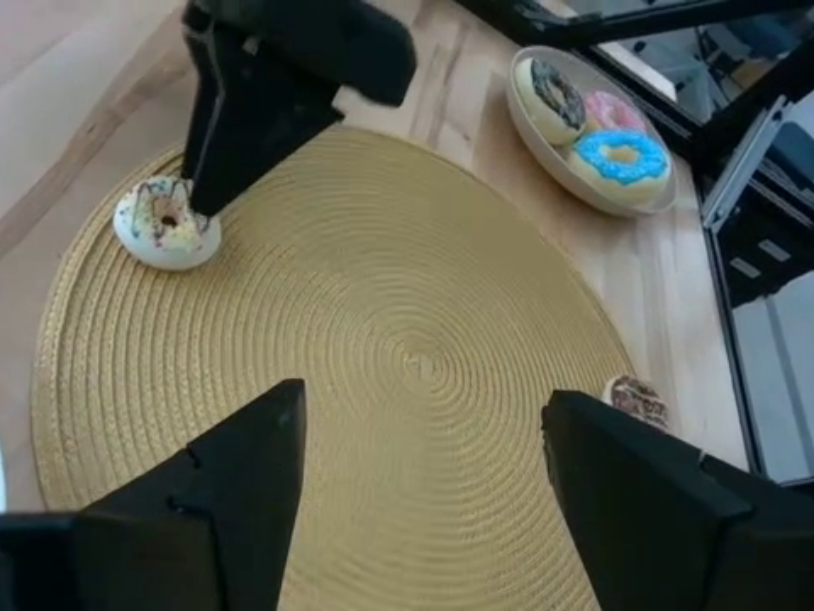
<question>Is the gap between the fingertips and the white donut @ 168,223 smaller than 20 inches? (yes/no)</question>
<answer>Yes.</answer>
